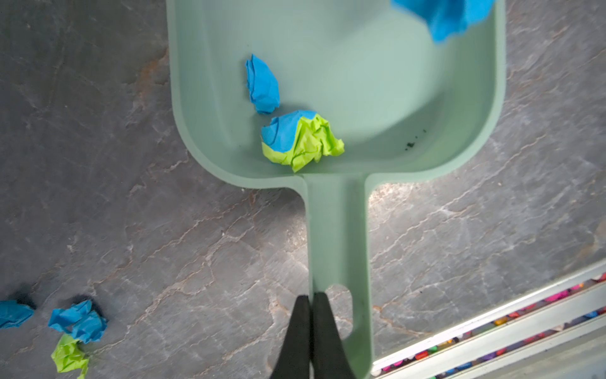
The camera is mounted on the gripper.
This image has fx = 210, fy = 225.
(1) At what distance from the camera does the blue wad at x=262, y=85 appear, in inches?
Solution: roughly 4.4 in
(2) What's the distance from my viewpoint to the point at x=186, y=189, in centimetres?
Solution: roughly 14.0 cm
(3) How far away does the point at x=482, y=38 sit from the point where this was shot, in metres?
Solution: roughly 0.096 m
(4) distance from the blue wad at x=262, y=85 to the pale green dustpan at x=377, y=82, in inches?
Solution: roughly 2.5 in
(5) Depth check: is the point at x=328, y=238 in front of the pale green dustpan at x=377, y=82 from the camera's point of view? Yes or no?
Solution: yes
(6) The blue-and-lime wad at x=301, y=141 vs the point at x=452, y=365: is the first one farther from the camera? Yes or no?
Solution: no
